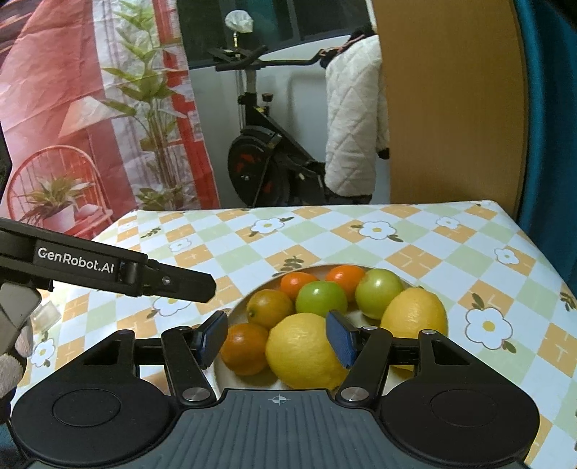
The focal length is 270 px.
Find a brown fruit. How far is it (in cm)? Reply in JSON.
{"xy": [269, 306], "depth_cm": 22.7}
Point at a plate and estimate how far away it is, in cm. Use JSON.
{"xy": [225, 378], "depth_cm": 19.8}
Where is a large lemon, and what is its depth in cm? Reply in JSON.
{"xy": [301, 355], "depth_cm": 16.6}
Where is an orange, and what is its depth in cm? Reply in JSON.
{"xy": [243, 349], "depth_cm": 19.4}
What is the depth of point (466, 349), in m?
0.186
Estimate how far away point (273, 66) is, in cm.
123.4
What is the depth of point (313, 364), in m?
0.162
